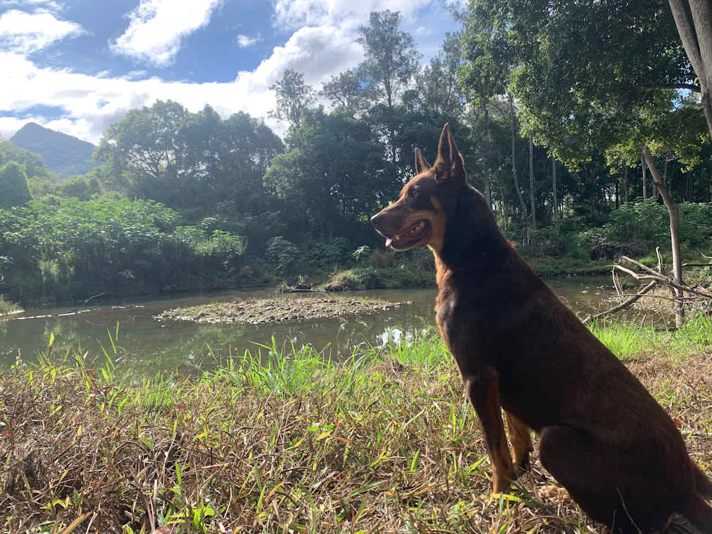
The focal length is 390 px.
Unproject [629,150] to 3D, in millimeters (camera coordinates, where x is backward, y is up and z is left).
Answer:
(-8566, 2614, -6119)

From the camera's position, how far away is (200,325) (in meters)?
10.8

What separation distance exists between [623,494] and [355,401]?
5.12ft

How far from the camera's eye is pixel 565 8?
733cm

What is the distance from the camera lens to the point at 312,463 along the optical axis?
1763 millimetres

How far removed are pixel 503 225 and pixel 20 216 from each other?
28.1 meters

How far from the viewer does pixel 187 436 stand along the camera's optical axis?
75.5 inches

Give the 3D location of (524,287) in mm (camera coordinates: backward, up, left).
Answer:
(-1675, -90, -732)

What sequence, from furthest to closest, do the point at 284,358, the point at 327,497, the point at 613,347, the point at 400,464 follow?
the point at 613,347
the point at 284,358
the point at 400,464
the point at 327,497

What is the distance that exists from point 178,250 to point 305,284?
7151mm

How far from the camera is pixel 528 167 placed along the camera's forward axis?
102ft

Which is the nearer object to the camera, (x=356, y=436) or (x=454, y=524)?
(x=454, y=524)

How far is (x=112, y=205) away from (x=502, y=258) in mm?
23982

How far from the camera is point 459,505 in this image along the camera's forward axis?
1459mm

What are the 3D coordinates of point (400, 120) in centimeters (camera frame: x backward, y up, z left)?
(-2694, 1031, -315)

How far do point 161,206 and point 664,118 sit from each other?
2372 centimetres

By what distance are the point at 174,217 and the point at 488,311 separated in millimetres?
24627

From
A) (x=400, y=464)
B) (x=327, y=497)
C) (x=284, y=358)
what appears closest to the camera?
(x=327, y=497)

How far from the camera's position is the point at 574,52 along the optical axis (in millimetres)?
7284

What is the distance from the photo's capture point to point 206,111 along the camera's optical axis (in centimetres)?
3409

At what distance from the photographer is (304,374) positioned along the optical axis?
3.03 meters

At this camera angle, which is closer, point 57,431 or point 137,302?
point 57,431
